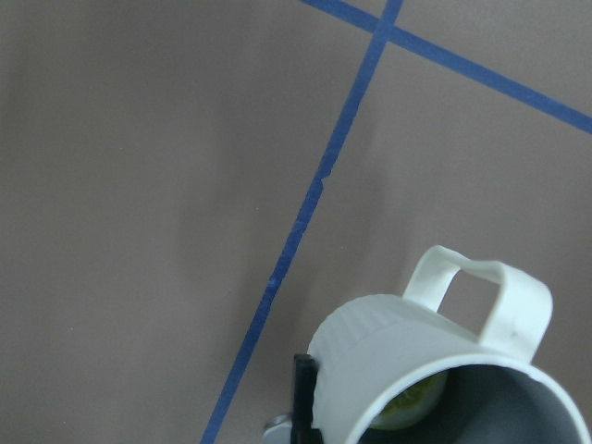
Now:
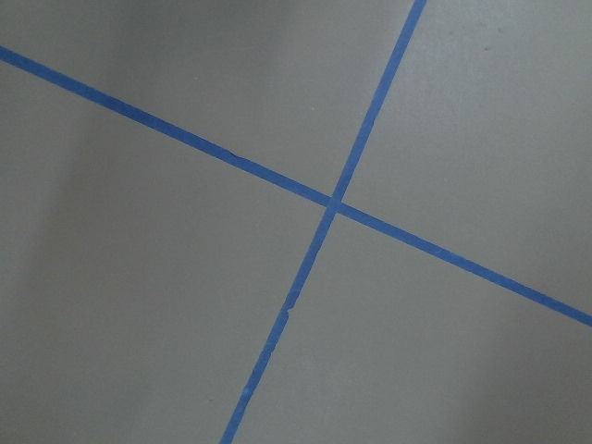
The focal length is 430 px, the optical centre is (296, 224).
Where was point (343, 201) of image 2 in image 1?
[396, 24]
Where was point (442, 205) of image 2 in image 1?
[538, 28]
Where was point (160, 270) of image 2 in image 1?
[155, 126]
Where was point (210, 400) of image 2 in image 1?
[229, 292]
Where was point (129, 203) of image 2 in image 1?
[107, 34]
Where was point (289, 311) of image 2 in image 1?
[323, 180]
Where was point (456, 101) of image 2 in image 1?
out of view
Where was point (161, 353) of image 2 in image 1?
[165, 234]
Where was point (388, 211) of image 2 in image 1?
[461, 38]
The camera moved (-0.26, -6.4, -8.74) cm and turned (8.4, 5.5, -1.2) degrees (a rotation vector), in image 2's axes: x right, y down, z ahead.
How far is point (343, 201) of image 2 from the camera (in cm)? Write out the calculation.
Same point in image 1: (396, 24)
Lens distortion: small
With the camera's turn undone = (396, 24) rotated by (-8.4, -5.5, 1.2) degrees = (352, 100)
Disparity in y = 100 − 201 = -101 px
Pixels from centre = 100 − 224 = -124 px
Depth = (focal length × move down − pixels from centre × move ahead) / disparity = (430 × (-6.4) − (-124) × (-8.74)) / (-101) = (-2752 − 1083.76) / (-101) = -3835.76 / (-101) = 38.0 cm
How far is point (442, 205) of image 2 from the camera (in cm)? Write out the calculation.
Same point in image 1: (538, 28)
Lens distortion: small
With the camera's turn undone = (538, 28) rotated by (-8.4, -5.5, 1.2) degrees = (479, 111)
Disparity in y = 111 − 205 = -94 px
Pixels from centre = 111 − 224 = -113 px
Depth = (focal length × move down − pixels from centre × move ahead) / disparity = (430 × (-6.4) − (-113) × (-8.74)) / (-94) = (-2752 − 987.62) / (-94) = -3739.62 / (-94) = 39.8 cm
